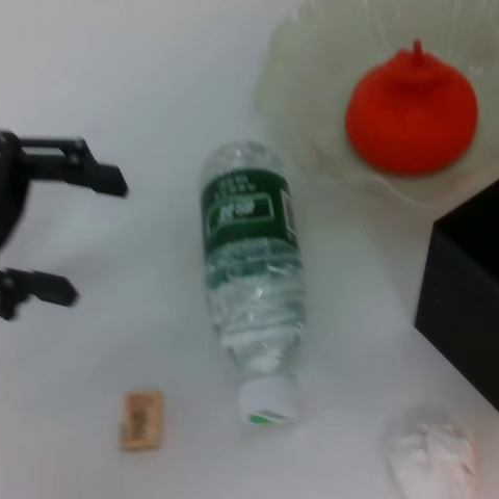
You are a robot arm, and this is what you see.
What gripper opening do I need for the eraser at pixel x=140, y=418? 2.5 cm
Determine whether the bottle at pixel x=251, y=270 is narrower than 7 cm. yes
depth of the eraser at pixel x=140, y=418 37.0 cm
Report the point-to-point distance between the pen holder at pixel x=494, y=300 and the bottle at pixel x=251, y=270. 13.0 cm
